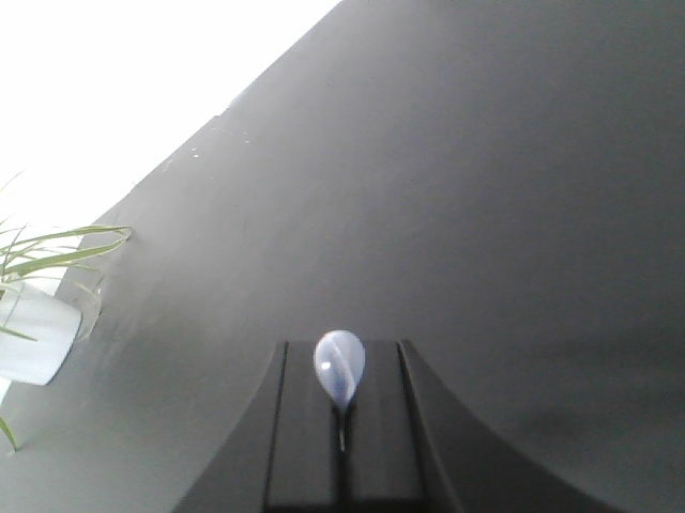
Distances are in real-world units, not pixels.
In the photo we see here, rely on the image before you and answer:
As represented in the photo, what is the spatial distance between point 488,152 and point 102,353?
0.600m

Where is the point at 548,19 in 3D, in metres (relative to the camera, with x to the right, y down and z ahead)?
(0.130, -0.141, 0.335)

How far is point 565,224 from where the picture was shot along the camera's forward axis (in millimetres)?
248

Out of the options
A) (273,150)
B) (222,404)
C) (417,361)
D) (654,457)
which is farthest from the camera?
(273,150)

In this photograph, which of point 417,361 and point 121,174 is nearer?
point 417,361

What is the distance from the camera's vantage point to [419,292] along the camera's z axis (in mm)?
300

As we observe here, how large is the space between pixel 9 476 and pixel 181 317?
431mm

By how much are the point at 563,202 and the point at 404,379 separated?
18.5cm

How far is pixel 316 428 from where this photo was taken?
0.090 m

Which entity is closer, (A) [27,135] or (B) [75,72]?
(B) [75,72]

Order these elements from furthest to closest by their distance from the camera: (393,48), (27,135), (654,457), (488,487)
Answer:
(27,135)
(393,48)
(654,457)
(488,487)

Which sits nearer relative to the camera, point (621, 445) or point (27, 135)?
point (621, 445)

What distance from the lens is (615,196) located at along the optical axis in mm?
236

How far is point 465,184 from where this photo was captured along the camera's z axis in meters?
0.316

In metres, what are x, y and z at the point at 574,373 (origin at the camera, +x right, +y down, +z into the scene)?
(0.092, 0.053, 0.211)

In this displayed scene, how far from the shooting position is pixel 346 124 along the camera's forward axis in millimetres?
489

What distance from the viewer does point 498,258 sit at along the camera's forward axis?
0.882 ft

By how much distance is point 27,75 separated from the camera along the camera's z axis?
0.917m

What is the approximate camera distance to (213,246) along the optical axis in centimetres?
59.6

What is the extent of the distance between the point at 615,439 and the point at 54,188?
3.772 feet

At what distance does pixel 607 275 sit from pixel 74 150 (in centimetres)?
104.2

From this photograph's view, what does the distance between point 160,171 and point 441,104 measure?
769mm

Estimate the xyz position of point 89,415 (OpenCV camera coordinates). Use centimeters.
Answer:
(-29.7, 20.4, 62.6)
